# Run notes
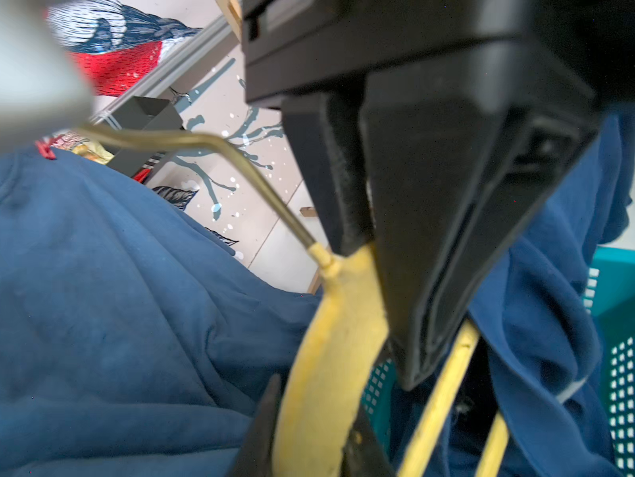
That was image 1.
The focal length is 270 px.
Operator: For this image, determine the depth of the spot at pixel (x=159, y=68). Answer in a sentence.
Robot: The scene depth at the spot at pixel (x=159, y=68) is 51.5cm.
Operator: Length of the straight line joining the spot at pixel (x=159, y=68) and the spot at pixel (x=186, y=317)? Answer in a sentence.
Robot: The distance of the spot at pixel (x=159, y=68) from the spot at pixel (x=186, y=317) is about 48.7cm.
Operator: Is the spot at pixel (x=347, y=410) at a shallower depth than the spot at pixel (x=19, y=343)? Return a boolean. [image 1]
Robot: true
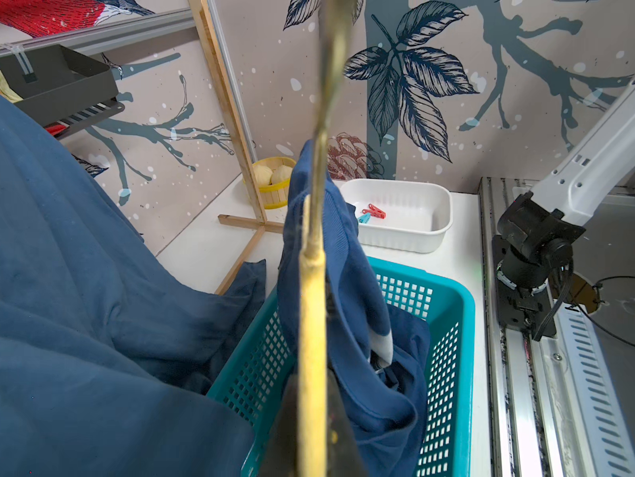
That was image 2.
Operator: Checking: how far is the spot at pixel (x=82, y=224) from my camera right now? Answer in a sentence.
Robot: Seen from the camera, the spot at pixel (x=82, y=224) lies at a depth of 29.5cm.
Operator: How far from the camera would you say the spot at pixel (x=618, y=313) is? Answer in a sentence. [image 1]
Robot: The z-distance from the camera to the spot at pixel (x=618, y=313) is 27.2cm.
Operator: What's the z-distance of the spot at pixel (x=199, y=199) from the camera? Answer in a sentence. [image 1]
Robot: The scene depth at the spot at pixel (x=199, y=199) is 64.8cm.
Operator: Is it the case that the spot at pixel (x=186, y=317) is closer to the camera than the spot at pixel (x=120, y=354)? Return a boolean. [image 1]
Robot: false
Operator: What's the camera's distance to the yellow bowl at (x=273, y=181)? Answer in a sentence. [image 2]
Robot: The photo places the yellow bowl at (x=273, y=181) at a depth of 74.5cm.
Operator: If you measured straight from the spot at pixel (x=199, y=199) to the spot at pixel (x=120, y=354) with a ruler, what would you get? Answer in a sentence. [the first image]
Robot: The distance of the spot at pixel (x=199, y=199) from the spot at pixel (x=120, y=354) is about 51.0cm.
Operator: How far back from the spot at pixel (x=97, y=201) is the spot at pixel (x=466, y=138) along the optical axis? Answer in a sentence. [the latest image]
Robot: Relative to the spot at pixel (x=97, y=201), the spot at pixel (x=466, y=138) is further back by 31.6cm.
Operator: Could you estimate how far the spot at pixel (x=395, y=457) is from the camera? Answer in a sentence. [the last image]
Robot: Looking through the camera, the spot at pixel (x=395, y=457) is about 28.3cm away.
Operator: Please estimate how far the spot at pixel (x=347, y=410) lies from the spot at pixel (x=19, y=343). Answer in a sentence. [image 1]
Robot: From the spot at pixel (x=347, y=410) to the spot at pixel (x=19, y=343) it is 18.0cm.
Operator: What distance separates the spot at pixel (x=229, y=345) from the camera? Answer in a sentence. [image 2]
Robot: The z-distance from the camera to the spot at pixel (x=229, y=345) is 45.4cm.
